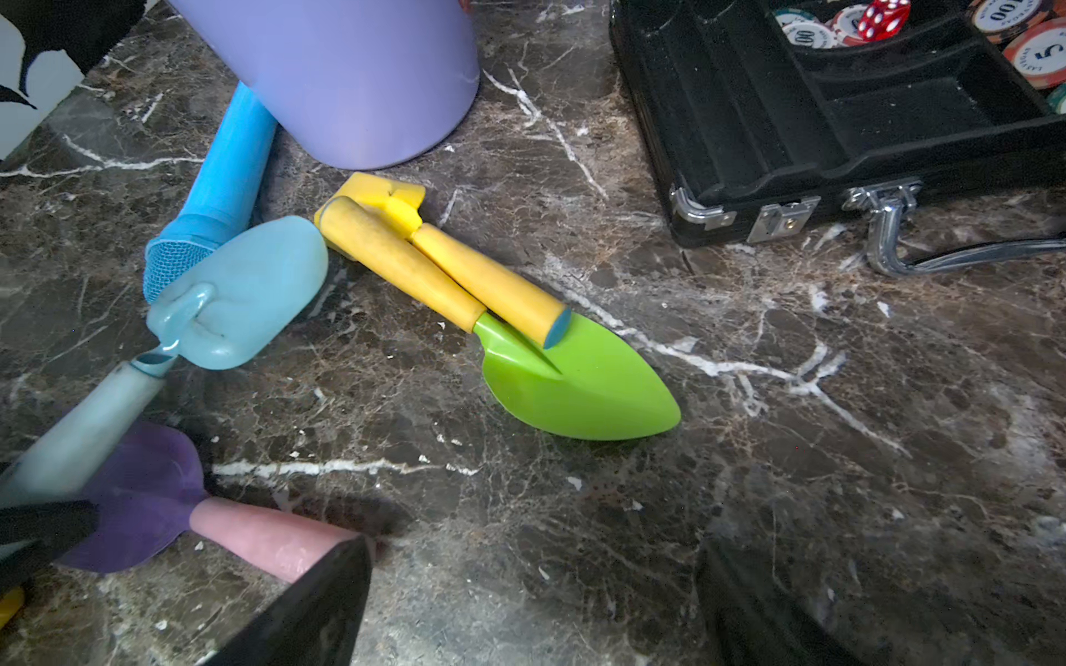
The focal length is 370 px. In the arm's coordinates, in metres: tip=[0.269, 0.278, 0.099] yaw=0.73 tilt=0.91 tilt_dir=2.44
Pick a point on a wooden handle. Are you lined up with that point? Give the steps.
Wooden handle: at (350, 225)
Spot straight below the gripper: (563, 543)
Offset right in the picture: about -0.116 m
Offset up in the picture: about 0.155 m
Picture right, in the arm's axes = (cos(yaw), sin(yaw)) = (cos(0.73), sin(0.73)) = (0.745, 0.667)
Picture up, in the arm's axes = (-sin(yaw), cos(yaw)) = (-0.667, 0.745)
Move = offset right * picture right + offset up * picture up = -0.116 * (0.745, 0.667) + 0.155 * (-0.667, 0.745) = (-0.190, 0.038) m
Goal = tip + move = (0.269, 0.278) + (-0.190, 0.038) = (0.079, 0.316) m
Distance to move = sqrt((-0.190)^2 + 0.038^2) = 0.194 m
Lined up (within 0.02 m)? 0.194 >= 0.02, so no
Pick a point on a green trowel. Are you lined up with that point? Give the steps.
Green trowel: at (583, 389)
Spot straight below the gripper: (563, 543)
Offset right in the picture: about 0.013 m
Offset up in the picture: about 0.067 m
Picture right, in the arm's axes = (cos(yaw), sin(yaw)) = (cos(0.73), sin(0.73)) = (0.745, 0.667)
Picture up, in the arm's axes = (-sin(yaw), cos(yaw)) = (-0.667, 0.745)
Move = offset right * picture right + offset up * picture up = 0.013 * (0.745, 0.667) + 0.067 * (-0.667, 0.745) = (-0.035, 0.059) m
Goal = tip + move = (0.269, 0.278) + (-0.035, 0.059) = (0.234, 0.337) m
Distance to move = sqrt((-0.035)^2 + 0.059^2) = 0.069 m
Lined up (within 0.02 m)? 0.069 >= 0.02, so no
